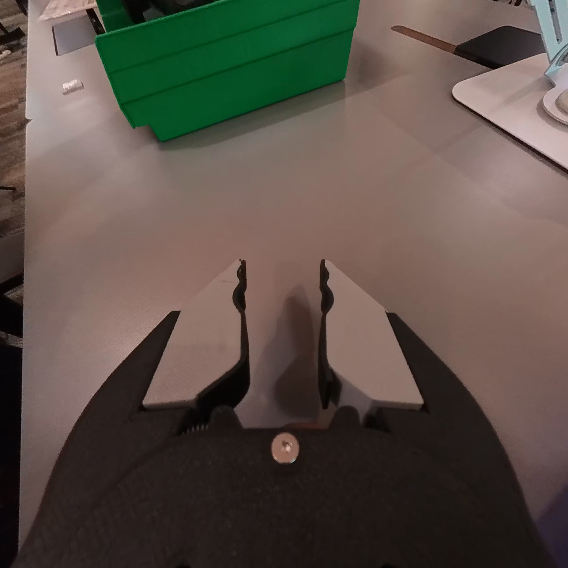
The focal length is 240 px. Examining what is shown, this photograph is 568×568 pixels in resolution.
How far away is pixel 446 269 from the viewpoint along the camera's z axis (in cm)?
18.3

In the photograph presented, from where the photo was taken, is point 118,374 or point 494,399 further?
point 494,399

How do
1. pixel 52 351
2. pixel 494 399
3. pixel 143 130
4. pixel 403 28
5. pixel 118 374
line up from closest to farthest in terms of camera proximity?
pixel 118 374, pixel 494 399, pixel 52 351, pixel 143 130, pixel 403 28

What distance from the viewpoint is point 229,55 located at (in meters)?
0.249

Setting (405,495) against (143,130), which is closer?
(405,495)

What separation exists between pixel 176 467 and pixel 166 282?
182mm

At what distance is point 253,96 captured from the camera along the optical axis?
29.4 centimetres

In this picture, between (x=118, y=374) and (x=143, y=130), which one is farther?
(x=143, y=130)

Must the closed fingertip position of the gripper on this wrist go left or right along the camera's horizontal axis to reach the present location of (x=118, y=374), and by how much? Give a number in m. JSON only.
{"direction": "left", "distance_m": 0.047}

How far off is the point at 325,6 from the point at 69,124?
38.6 cm

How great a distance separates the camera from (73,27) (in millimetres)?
595

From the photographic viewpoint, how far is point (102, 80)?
1.385 ft

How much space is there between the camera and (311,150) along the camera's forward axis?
0.267 m

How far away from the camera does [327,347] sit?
0.255ft

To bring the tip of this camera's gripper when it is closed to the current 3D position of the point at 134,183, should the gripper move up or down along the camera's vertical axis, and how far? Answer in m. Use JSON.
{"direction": "up", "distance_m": 0.101}

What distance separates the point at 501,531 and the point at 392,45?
0.532m

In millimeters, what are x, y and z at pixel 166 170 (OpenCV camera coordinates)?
(-137, -133, 279)

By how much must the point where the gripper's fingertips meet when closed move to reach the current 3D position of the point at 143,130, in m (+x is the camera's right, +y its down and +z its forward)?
(-0.192, -0.197, 0.174)

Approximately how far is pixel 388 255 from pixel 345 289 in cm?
10.8

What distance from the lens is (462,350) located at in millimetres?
155

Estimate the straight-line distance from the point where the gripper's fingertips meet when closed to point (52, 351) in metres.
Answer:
0.196

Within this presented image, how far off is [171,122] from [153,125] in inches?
0.81

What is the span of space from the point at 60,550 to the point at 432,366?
0.089 meters

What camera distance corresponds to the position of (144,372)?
0.069m

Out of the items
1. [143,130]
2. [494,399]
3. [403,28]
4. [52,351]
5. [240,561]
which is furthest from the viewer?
[403,28]

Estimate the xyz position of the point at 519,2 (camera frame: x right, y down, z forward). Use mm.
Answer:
(1133, -1354, 1145)

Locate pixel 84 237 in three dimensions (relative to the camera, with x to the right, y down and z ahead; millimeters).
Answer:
(-204, -48, 243)
